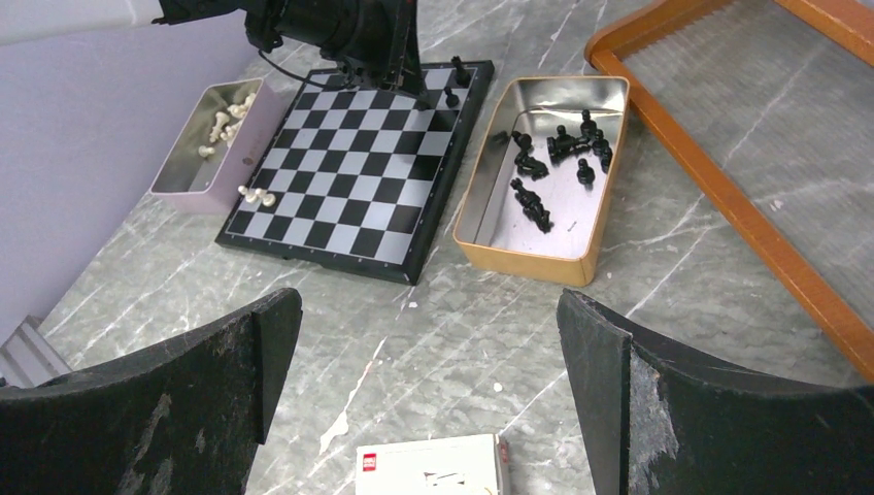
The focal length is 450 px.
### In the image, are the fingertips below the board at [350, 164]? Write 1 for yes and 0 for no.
1

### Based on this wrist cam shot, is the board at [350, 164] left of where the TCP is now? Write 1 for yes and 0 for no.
1

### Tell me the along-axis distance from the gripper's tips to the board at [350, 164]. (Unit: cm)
33

